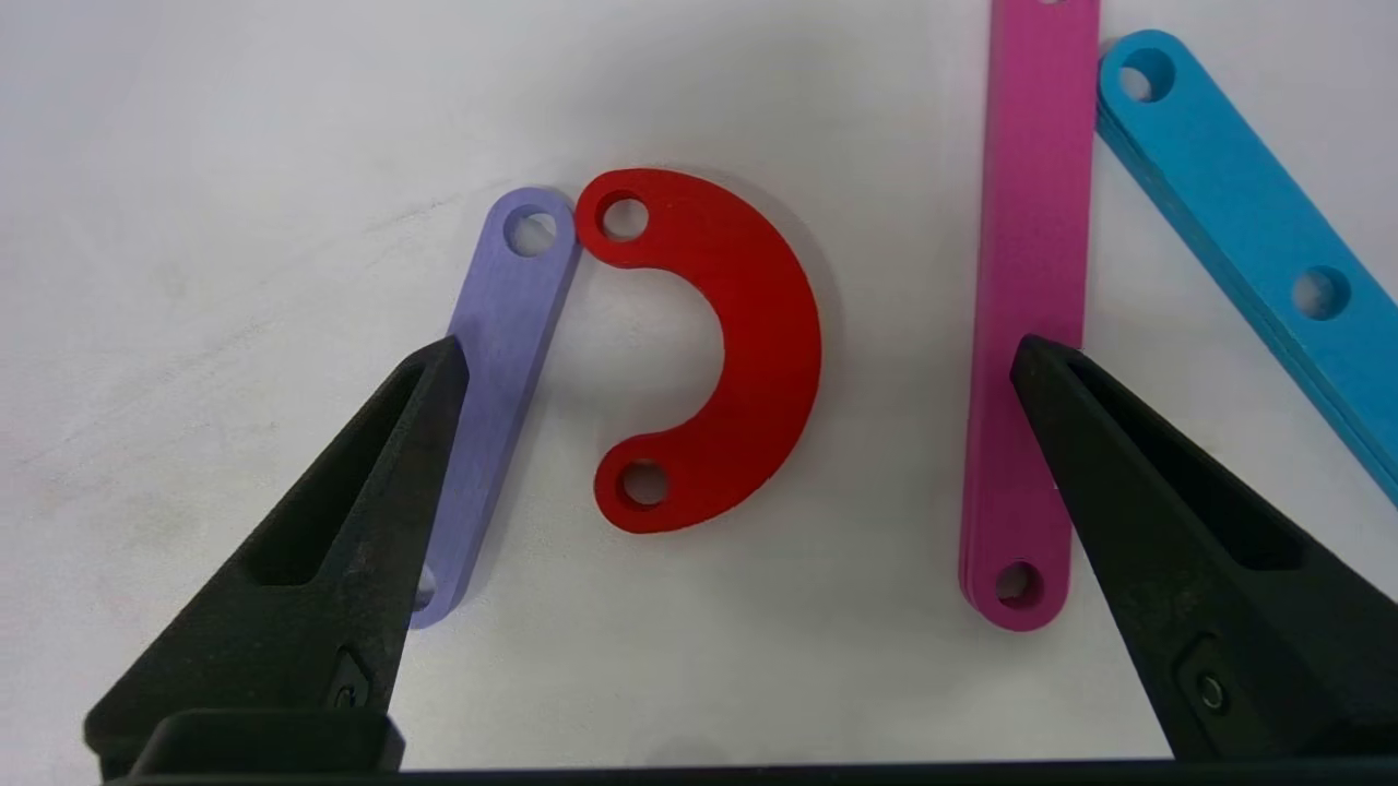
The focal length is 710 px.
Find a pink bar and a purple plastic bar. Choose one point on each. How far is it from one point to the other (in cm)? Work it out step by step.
Pink bar: at (1041, 102), depth ≈ 13.1 cm
Purple plastic bar: at (511, 296), depth ≈ 13.4 cm
Difference across the image ≈ 10.6 cm
Depth difference = 13.4 - 13.1 = 0.3 cm
Straight-line distance = √(difference across the image² + depth difference²) = √(10.6² + 0.3²) = 10.6 cm
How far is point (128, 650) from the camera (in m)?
0.142
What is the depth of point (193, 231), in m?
0.145
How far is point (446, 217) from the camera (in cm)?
14.2
